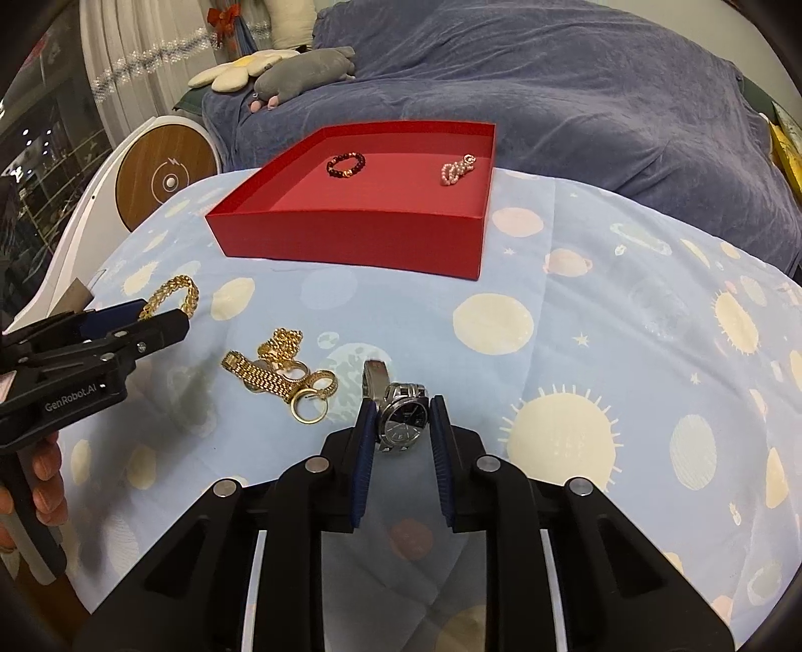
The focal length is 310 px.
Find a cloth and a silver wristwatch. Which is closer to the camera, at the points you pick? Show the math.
Cloth: pixel (619, 347), depth ~ 15.9 cm
Silver wristwatch: pixel (402, 403), depth ~ 11.9 cm
Depths: 11.9 < 15.9
Closer: silver wristwatch
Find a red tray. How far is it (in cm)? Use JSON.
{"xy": [394, 216], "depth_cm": 18.3}
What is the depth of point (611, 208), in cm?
24.5
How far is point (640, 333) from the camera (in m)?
0.161
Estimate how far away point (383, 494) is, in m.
0.129
